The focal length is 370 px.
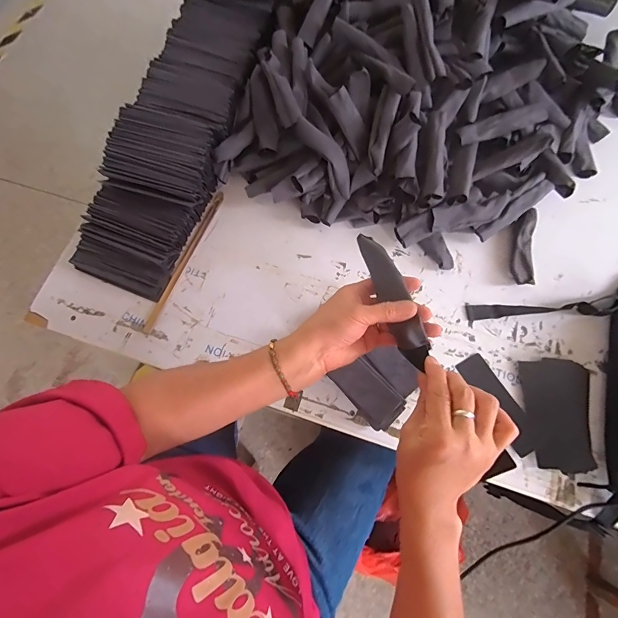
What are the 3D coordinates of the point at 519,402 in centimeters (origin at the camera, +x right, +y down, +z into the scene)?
(31.0, 13.8, 55.2)

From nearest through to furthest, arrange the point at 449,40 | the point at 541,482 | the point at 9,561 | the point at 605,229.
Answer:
the point at 9,561 → the point at 541,482 → the point at 449,40 → the point at 605,229

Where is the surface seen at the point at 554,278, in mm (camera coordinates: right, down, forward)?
(411, -53, 626)

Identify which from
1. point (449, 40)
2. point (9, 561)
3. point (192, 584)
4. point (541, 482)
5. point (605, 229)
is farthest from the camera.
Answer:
point (605, 229)

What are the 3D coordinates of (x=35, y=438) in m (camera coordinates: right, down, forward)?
(-0.204, 0.096, 0.266)

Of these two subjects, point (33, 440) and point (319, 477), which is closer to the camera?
point (33, 440)

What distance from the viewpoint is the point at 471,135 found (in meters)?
0.618

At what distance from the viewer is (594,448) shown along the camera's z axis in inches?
20.96

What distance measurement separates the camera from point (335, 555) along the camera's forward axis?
0.532 metres

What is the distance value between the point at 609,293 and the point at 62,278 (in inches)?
34.89

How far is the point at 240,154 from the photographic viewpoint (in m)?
0.617

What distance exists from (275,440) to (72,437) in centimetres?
101.4

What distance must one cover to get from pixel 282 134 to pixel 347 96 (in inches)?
4.83

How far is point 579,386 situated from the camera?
0.568 metres

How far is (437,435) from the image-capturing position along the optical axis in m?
0.318

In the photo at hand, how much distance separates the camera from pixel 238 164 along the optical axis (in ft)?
2.036

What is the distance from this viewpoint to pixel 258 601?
29.4 cm

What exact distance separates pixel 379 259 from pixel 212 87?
0.455 metres

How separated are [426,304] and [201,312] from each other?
36.3cm

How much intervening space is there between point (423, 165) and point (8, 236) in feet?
5.460

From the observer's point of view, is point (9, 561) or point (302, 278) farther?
point (302, 278)

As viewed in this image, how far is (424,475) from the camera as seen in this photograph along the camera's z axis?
32.3 cm
